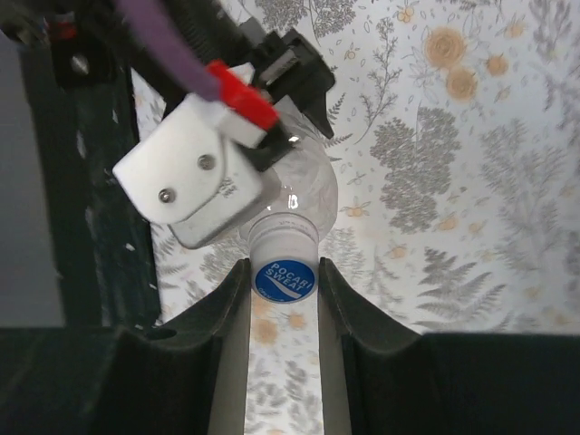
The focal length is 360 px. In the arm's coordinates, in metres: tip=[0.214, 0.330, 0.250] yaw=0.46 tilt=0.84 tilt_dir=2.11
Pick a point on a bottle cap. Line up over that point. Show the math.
Bottle cap: at (283, 239)
Spot straight below the gripper: (287, 267)
Offset right in the picture ≈ 0.001 m
Offset up in the picture ≈ 0.013 m
Picture right, in the arm's axes = (cos(yaw), sin(yaw)) = (cos(0.46), sin(0.46)) = (0.896, 0.444)
Picture up, in the arm's axes = (-sin(yaw), cos(yaw)) = (-0.444, 0.896)
Move = offset right × picture right + offset up × picture up = 0.001 × (0.896, 0.444) + 0.013 × (-0.444, 0.896) = (-0.005, 0.012) m
New position = tip + move = (0.214, 0.330) + (-0.005, 0.012) = (0.209, 0.342) m
Distance to move = √((-0.005)² + 0.012²) = 0.013 m
Lined up before moving (within 0.02 m)? 0.013 < 0.02, so yes
